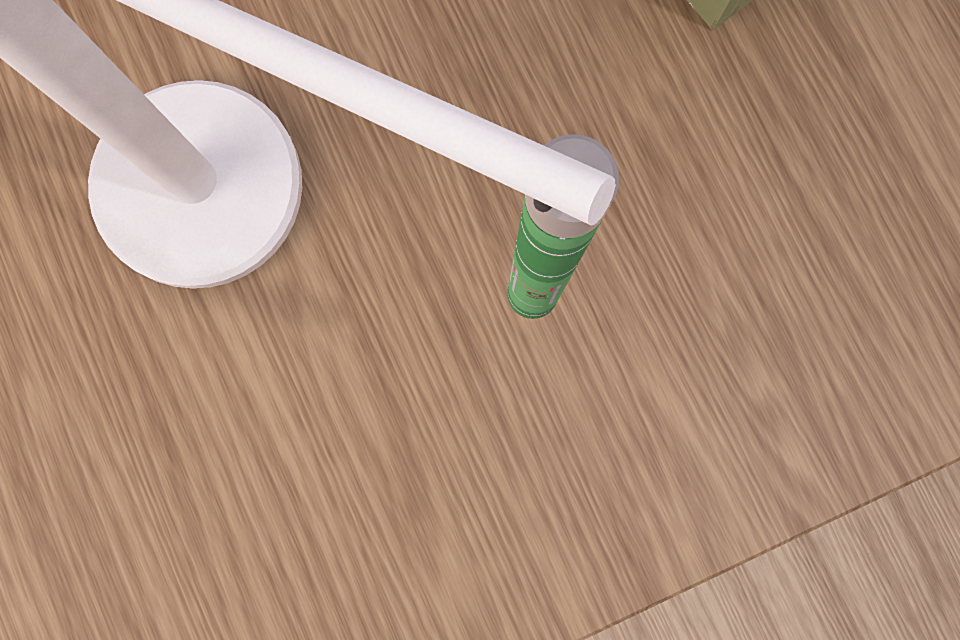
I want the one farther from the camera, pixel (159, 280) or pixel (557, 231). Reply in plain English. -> Pixel (159, 280) lies farther out.
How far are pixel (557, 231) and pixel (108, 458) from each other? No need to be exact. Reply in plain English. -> 37 cm or so.
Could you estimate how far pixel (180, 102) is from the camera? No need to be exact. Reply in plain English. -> The camera is 47 cm from pixel (180, 102).
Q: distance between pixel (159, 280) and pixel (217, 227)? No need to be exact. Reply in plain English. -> Best guess: 4 cm.
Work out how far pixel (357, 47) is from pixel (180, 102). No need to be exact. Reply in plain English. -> That's roughly 9 cm.
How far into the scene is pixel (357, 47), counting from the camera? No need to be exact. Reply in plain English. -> Around 49 cm.
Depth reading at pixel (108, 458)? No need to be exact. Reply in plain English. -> The depth is 46 cm.
